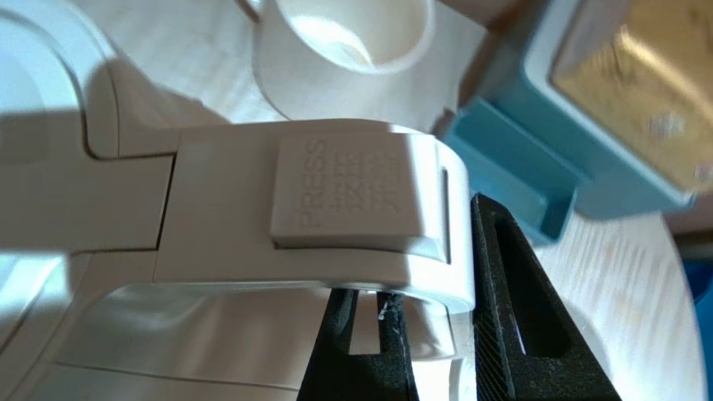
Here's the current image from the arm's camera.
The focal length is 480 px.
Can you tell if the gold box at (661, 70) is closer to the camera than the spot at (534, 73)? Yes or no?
yes

